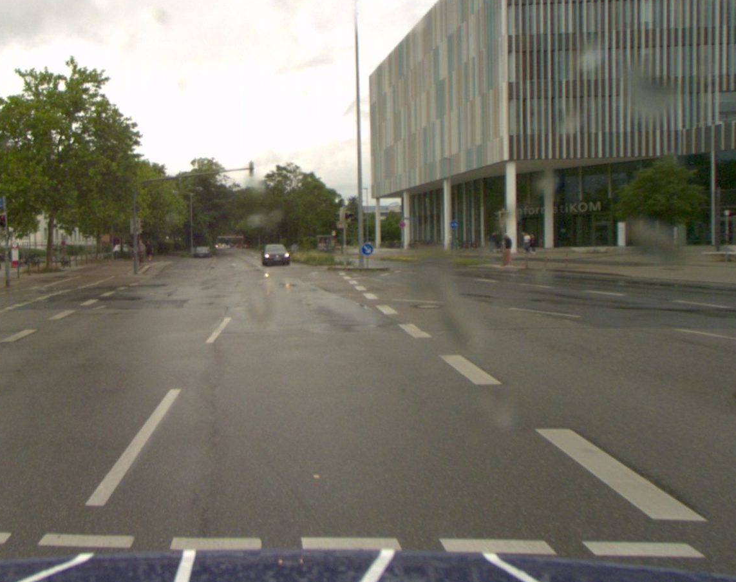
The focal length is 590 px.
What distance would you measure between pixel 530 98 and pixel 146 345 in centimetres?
5285

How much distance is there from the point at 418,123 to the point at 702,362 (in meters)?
72.2

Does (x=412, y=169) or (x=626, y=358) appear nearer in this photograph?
(x=626, y=358)

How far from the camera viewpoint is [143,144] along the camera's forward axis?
32210 mm

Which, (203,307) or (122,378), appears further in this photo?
(203,307)

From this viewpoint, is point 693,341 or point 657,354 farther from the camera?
point 693,341

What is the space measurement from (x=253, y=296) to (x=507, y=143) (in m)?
43.8

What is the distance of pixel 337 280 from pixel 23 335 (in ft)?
48.4

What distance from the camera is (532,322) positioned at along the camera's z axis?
1187 cm

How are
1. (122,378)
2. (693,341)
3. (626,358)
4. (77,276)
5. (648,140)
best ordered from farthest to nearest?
1. (648,140)
2. (77,276)
3. (693,341)
4. (626,358)
5. (122,378)

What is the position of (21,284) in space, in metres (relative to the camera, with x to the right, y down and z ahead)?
(-15.55, -0.17, 23.44)

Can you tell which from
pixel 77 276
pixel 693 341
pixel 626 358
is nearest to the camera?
pixel 626 358

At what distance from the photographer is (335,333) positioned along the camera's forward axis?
10.6m

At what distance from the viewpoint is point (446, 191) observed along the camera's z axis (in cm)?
7111

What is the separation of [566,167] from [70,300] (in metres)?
58.0

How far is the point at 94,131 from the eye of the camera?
28.6 m

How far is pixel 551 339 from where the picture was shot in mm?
10096

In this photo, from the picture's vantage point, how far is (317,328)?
11.3 m

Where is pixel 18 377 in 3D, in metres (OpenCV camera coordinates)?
(-4.68, 1.22, 7.04)

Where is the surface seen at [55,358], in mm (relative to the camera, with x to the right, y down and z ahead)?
(-4805, 1100, 8219)

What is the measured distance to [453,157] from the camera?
67694mm

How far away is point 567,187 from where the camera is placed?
6769cm

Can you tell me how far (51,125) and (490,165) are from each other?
4268cm
